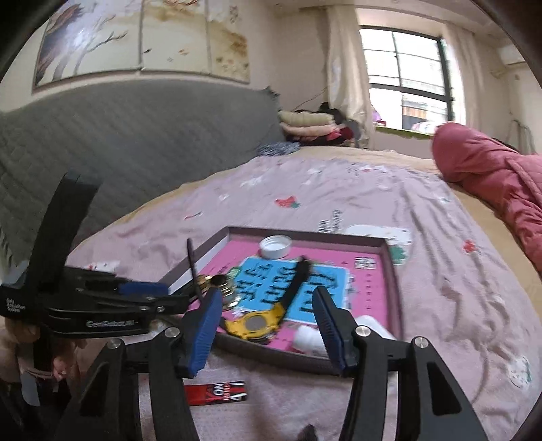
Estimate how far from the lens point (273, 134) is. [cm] Estimated at 159.9 cm.
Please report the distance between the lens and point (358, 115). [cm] It's roughly 212.6 cm from the lens.
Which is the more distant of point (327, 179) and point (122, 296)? Point (327, 179) is deeper.
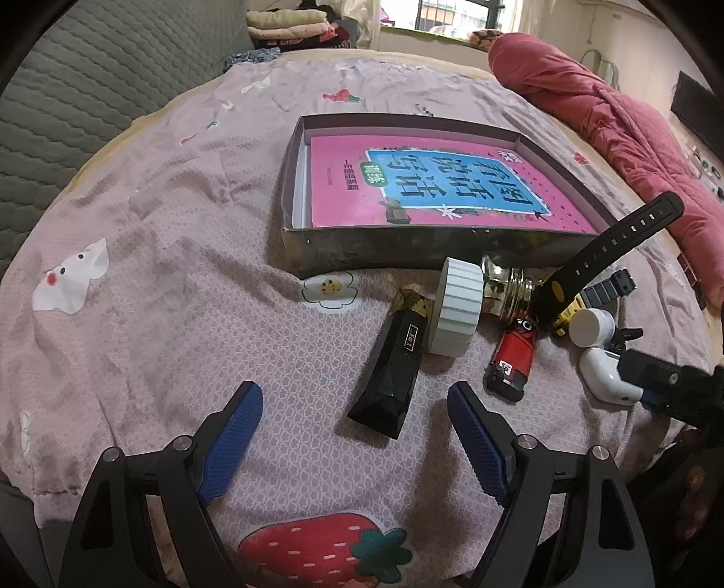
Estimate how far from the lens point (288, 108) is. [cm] Estimated at 35.5 cm.
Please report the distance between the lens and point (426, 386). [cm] It's roughly 13.1 cm from the lens.
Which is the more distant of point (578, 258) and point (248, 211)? Point (248, 211) is deeper.
